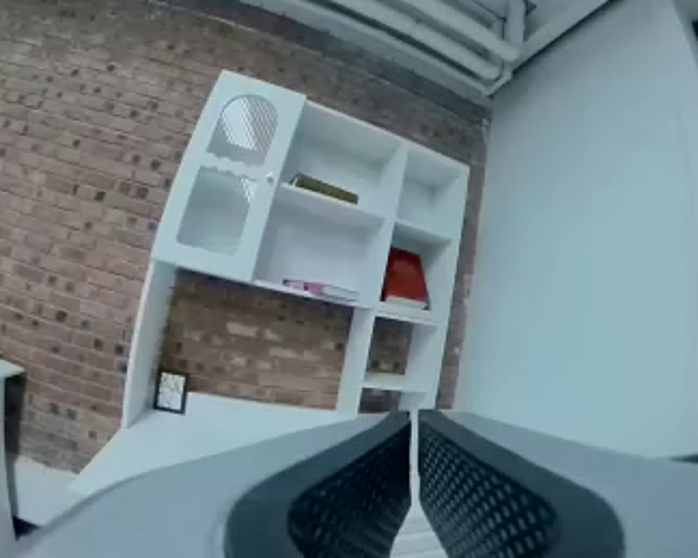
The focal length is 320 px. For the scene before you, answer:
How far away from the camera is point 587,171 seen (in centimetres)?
98.9

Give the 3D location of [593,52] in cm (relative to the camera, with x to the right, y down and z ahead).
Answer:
(103.1, -99.9, 96.6)

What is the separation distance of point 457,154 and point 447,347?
3.384 ft

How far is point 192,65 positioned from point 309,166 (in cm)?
71.8

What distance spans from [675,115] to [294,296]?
5.077ft

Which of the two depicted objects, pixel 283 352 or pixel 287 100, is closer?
pixel 287 100

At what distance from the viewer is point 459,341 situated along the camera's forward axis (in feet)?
5.176

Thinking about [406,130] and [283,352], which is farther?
[406,130]

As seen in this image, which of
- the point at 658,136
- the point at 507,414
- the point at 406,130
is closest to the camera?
the point at 658,136

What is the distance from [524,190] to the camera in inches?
52.13

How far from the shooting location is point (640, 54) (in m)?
0.740

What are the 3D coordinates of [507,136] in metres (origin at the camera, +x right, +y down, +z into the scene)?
(0.832, -0.770, 1.506)

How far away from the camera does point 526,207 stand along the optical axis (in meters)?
1.292

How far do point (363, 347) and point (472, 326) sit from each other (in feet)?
2.277

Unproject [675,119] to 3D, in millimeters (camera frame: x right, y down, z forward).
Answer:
(1015, -503, 635)

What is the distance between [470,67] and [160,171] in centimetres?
148.0

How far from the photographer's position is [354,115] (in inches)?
56.85

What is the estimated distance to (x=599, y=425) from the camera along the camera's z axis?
0.798 meters

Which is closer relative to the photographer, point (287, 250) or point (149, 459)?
point (149, 459)

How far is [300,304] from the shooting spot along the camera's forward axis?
4.430 feet

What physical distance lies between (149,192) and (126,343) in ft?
1.881

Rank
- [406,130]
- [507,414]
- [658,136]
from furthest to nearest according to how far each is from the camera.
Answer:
[406,130], [507,414], [658,136]

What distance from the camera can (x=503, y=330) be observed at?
4.324ft
